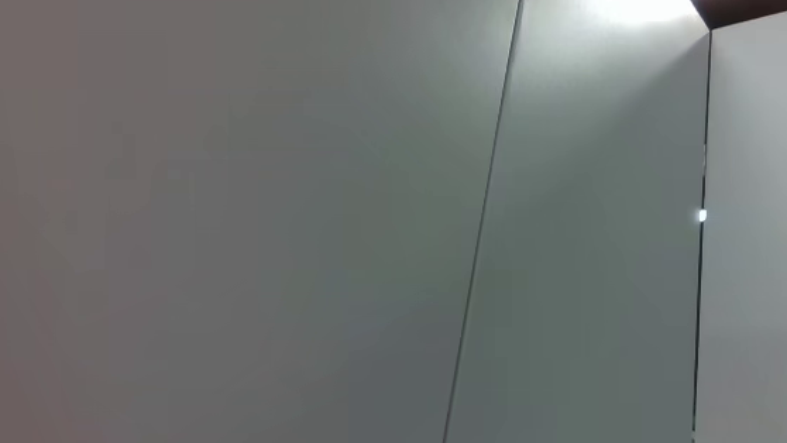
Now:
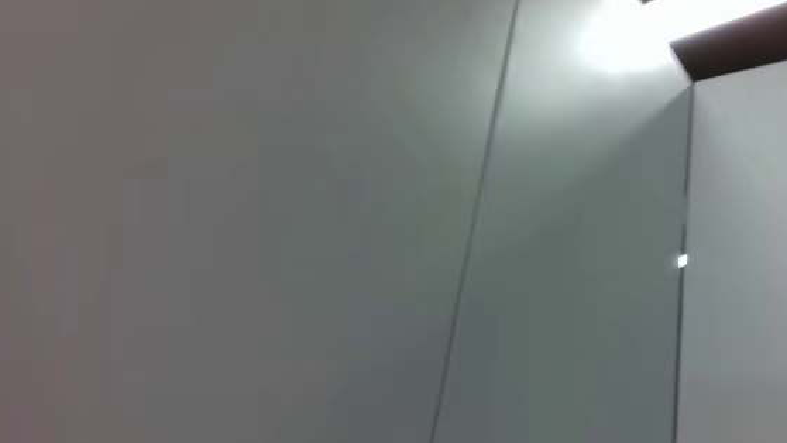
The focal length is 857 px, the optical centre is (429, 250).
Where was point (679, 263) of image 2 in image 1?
[699, 217]
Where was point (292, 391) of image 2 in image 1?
[307, 349]
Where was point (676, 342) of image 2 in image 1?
[694, 296]
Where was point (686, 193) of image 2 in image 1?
[705, 145]
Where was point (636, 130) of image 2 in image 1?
[654, 80]
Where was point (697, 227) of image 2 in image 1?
[716, 179]
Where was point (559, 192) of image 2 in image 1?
[575, 145]
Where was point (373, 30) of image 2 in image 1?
out of view
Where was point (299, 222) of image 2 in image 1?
[311, 178]
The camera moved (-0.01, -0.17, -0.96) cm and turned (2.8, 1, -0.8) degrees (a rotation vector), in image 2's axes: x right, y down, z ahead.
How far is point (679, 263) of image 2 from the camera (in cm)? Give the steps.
Match in image 1: (699, 217)
Lens distortion: small
Without the rotation = (699, 217) rotated by (-2.8, -1, 0.8) degrees = (683, 263)
Parallax in x = 683 - 679 = 4 px, too small to triangulate
Depth by eye ≈ 107.3 cm
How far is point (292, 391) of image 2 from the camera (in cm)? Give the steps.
Match in image 1: (307, 349)
Lens distortion: small
Without the rotation = (307, 349) rotated by (-2.8, -1, 0.8) degrees = (289, 390)
Parallax in x = 289 - 292 = -3 px, too small to triangulate
Depth by eye ≈ 50.5 cm
